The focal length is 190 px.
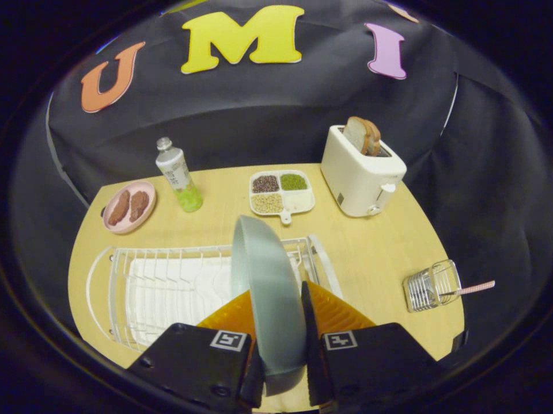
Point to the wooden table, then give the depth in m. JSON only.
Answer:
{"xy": [376, 253], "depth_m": 0.375}

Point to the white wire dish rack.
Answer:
(169, 282)

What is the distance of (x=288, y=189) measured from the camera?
0.501 metres

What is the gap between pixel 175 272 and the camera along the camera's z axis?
1.057ft

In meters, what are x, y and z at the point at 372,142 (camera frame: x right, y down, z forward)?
(0.215, -0.170, 0.357)

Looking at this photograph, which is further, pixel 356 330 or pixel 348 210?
pixel 348 210

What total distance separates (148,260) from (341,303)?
0.415m

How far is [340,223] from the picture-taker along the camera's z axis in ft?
1.439

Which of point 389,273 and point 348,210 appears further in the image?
point 348,210

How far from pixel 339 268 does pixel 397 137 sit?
64.4 centimetres

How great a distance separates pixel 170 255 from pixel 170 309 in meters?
0.142

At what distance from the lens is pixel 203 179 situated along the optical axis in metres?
0.554

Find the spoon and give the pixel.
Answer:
(471, 289)

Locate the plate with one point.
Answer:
(266, 287)

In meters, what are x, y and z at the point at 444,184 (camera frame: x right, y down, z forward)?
(0.750, -0.127, 0.563)

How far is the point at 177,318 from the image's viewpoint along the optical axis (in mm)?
249

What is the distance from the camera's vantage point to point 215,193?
1.657ft

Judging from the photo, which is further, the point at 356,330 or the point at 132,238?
the point at 132,238

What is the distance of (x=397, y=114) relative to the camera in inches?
19.80

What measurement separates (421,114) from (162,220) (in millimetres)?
1005

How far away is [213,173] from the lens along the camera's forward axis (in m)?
0.575
